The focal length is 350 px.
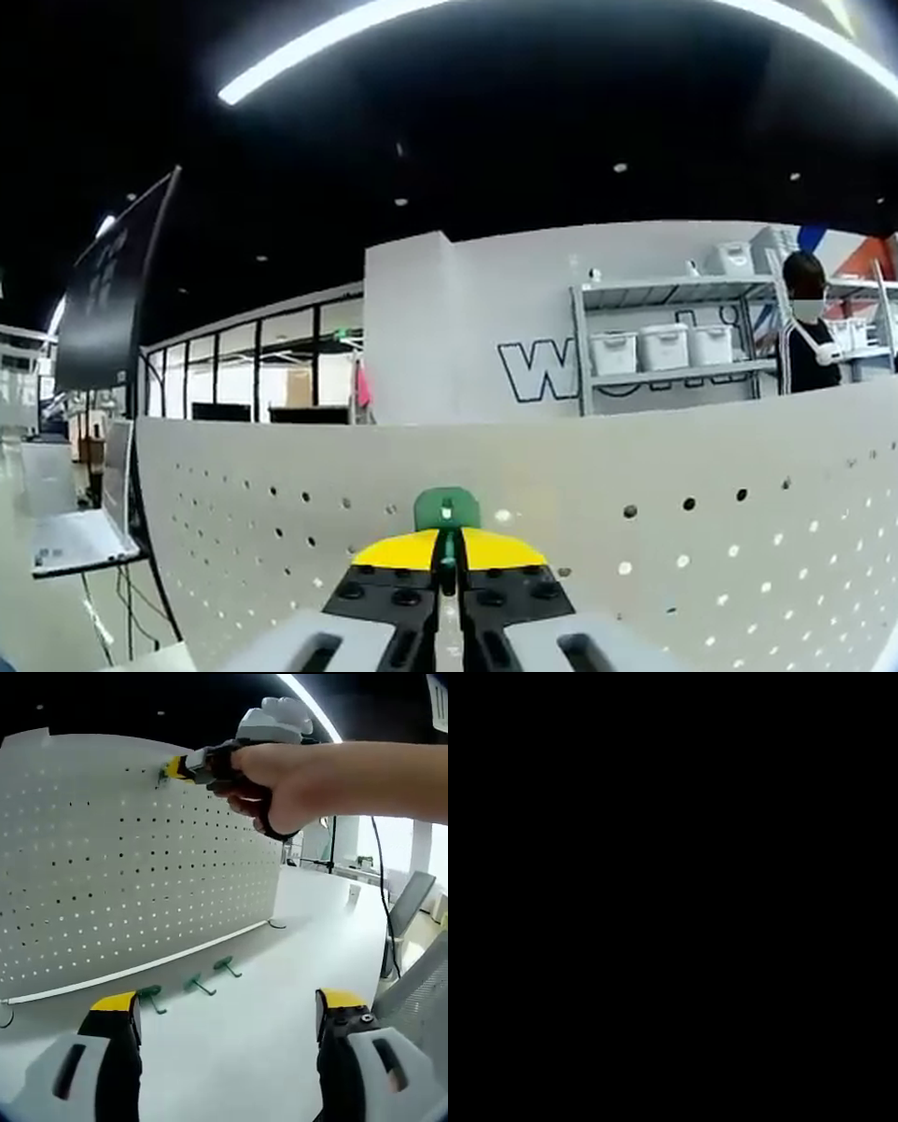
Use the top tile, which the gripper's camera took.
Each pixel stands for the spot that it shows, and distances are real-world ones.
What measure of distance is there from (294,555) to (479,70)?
2.120 meters

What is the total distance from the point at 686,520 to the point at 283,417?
12.761ft

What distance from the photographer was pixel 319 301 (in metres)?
3.775

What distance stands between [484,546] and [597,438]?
0.059m

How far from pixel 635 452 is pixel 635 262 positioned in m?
2.745

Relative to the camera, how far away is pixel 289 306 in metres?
3.882

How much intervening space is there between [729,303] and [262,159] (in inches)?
141.94

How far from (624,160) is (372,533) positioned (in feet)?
8.714

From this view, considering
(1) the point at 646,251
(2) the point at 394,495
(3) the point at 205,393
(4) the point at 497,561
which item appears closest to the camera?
(4) the point at 497,561

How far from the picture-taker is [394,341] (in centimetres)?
273.7

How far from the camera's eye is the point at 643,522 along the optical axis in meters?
0.107

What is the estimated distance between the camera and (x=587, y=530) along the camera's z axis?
0.113 meters

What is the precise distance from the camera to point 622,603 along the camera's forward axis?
100mm

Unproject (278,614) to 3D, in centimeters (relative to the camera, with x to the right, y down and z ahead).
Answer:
(-11.2, 17.7, 15.2)

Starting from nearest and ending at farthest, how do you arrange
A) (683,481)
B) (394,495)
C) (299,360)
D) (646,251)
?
1. (683,481)
2. (394,495)
3. (646,251)
4. (299,360)

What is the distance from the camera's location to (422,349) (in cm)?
264.8

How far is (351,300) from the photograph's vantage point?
143.37 inches

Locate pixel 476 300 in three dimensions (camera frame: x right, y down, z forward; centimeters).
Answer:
(21.6, -28.3, 276.2)

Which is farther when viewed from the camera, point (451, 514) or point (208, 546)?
point (208, 546)

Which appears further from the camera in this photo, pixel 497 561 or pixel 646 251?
pixel 646 251

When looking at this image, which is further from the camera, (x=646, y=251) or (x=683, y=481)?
(x=646, y=251)

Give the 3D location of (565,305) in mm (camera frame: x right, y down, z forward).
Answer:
(875, -240, 2531)

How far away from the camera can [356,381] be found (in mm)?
2583
